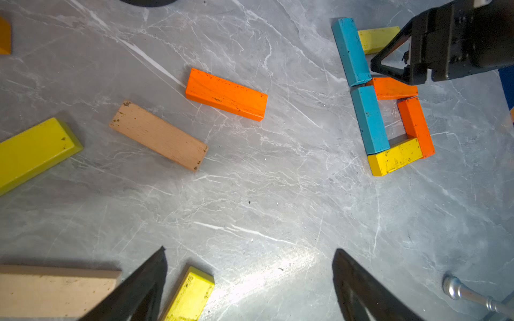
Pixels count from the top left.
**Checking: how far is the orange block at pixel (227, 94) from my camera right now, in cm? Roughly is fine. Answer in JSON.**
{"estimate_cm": 20}

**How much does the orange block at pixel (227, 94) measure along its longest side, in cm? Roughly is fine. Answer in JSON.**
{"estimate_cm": 9}

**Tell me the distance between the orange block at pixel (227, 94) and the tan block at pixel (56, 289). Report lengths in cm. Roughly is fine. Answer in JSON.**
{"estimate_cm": 22}

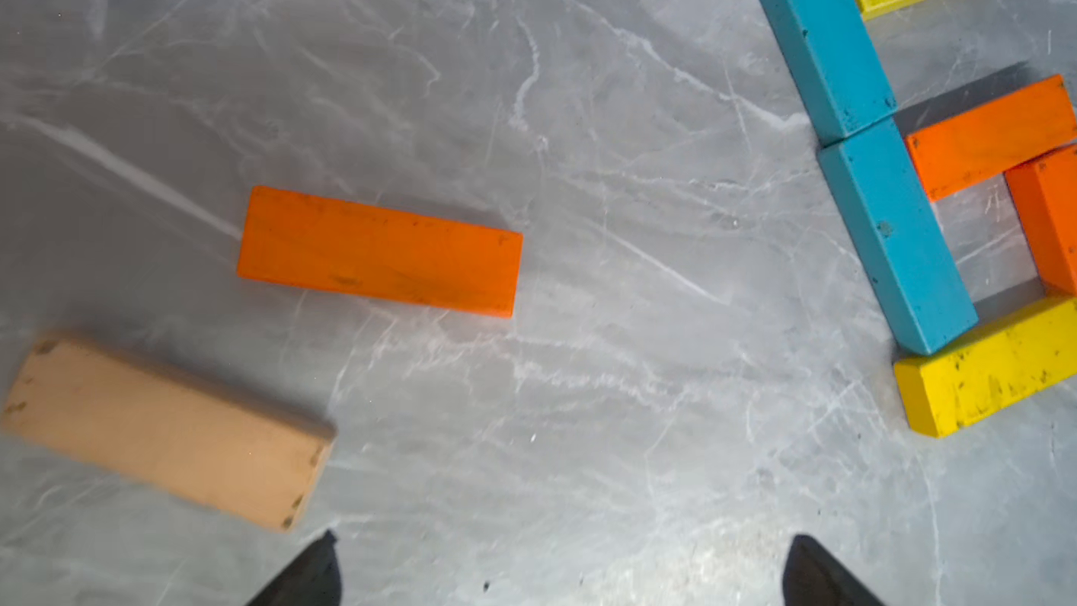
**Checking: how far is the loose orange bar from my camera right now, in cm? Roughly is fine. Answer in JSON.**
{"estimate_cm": 17}

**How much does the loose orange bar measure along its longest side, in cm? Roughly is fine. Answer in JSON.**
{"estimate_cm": 9}

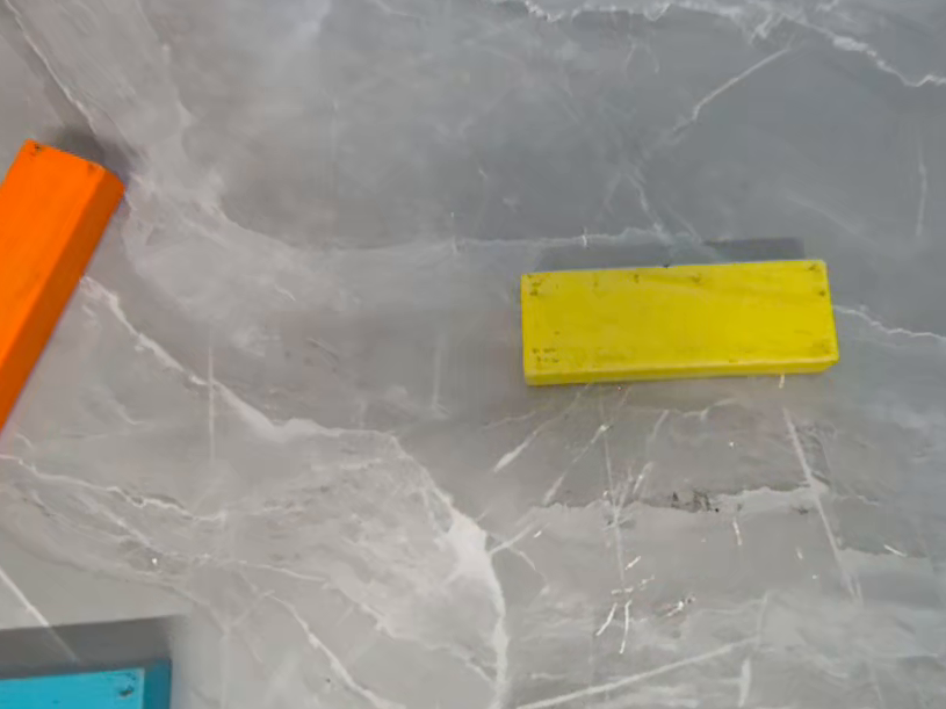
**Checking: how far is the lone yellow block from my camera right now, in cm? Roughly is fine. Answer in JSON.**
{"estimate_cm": 23}

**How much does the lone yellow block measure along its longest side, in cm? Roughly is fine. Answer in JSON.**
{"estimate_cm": 9}

